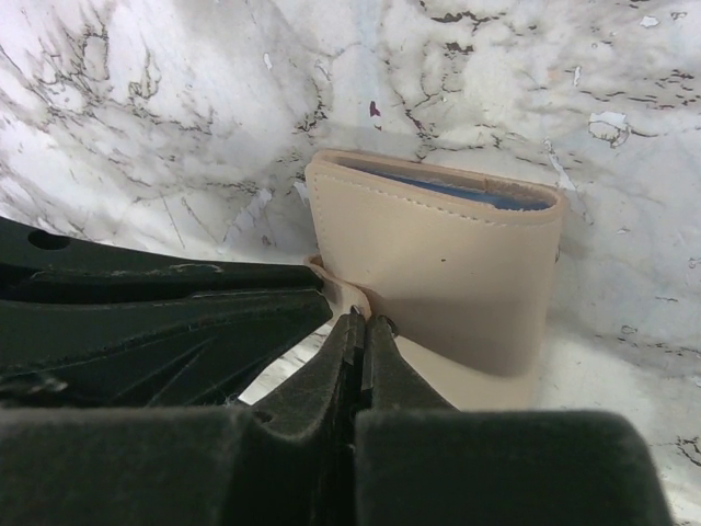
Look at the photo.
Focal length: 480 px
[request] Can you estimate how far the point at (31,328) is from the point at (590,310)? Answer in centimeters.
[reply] 14.2 centimetres or so.
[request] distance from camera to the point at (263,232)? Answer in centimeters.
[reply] It's roughly 19.8 centimetres from the lens.
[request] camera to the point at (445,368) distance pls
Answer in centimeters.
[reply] The point at (445,368) sits about 15.3 centimetres away.
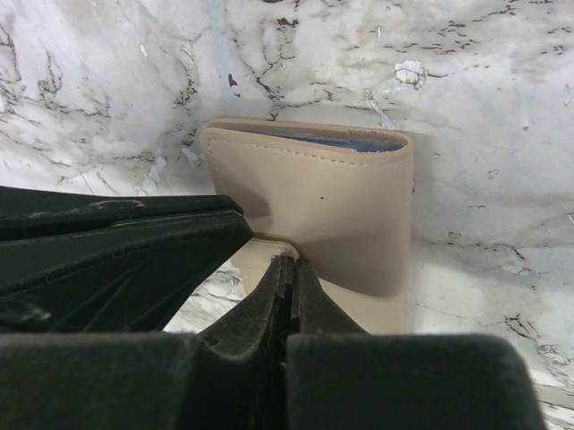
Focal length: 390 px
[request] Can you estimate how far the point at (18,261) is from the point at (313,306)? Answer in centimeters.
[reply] 7.5 centimetres or so.
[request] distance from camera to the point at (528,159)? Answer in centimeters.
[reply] It's roughly 10.2 centimetres from the lens.
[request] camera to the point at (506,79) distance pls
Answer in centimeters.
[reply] The point at (506,79) sits about 9.4 centimetres away.
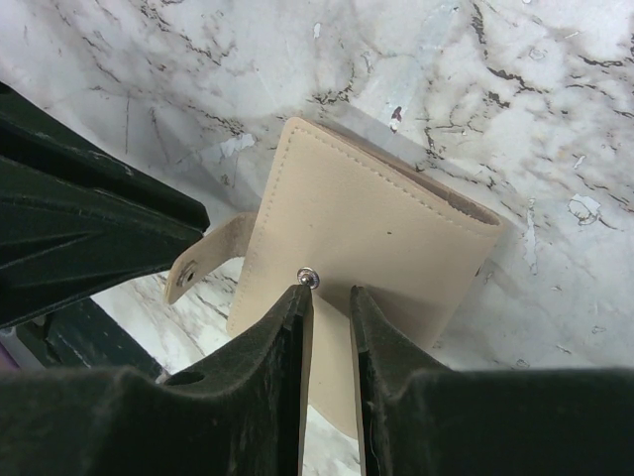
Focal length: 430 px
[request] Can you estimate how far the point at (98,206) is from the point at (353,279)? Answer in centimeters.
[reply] 8.5 centimetres or so.
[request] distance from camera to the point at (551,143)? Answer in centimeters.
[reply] It's roughly 11.4 centimetres from the lens.
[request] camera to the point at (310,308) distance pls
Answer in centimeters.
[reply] The point at (310,308) sits about 14.4 centimetres away.
